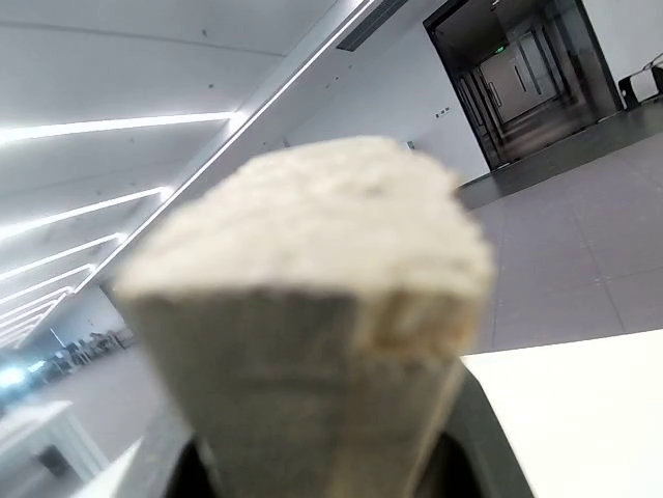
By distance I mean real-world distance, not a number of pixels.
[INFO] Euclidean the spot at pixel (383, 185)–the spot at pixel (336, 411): 41 mm.
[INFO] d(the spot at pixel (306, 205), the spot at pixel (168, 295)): 26 mm.
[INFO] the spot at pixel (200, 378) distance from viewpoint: 50 mm.
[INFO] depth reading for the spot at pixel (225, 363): 48 mm.
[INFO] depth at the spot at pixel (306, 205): 55 mm.
